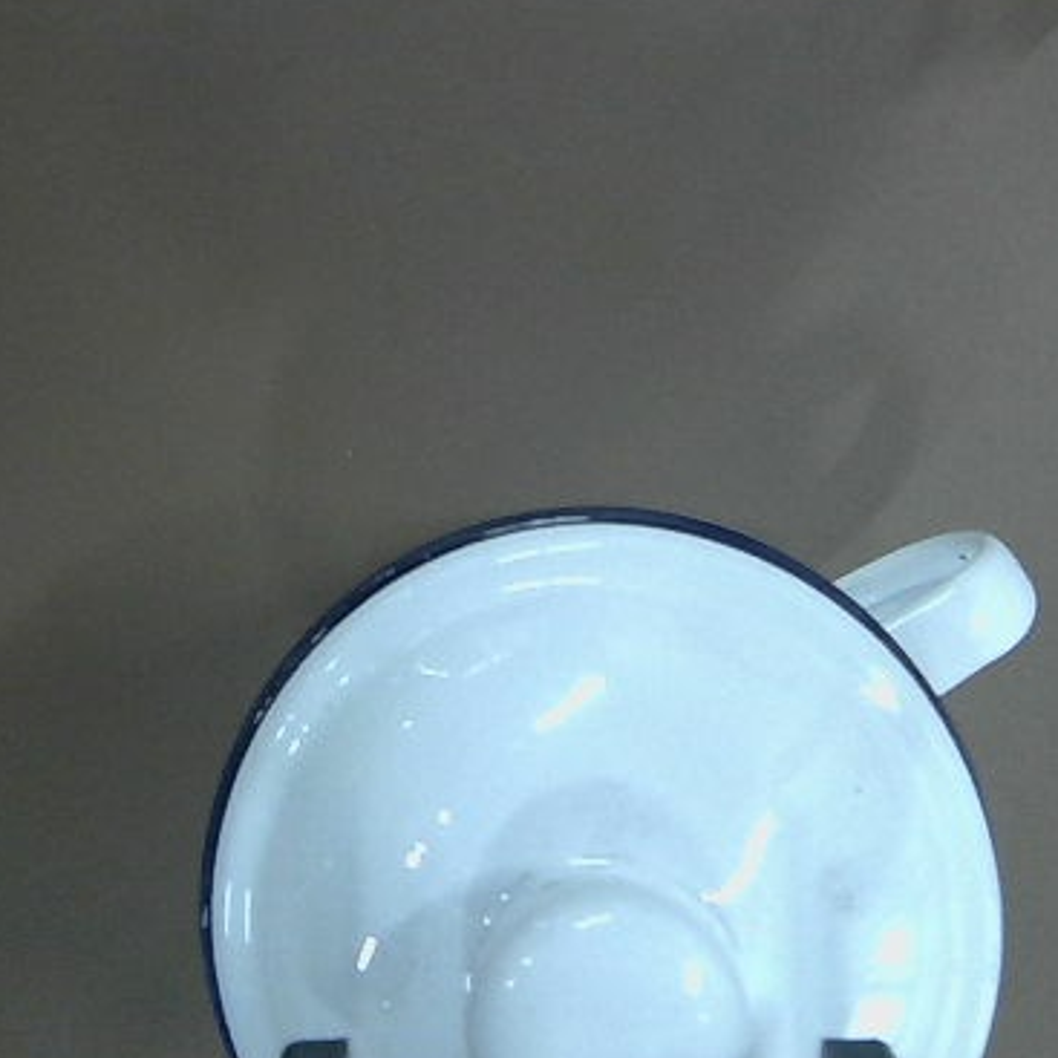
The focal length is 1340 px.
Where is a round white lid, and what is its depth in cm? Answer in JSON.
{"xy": [606, 797], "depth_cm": 17.3}
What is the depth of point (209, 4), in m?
0.295
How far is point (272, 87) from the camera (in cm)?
29.3
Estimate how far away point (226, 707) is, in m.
0.289
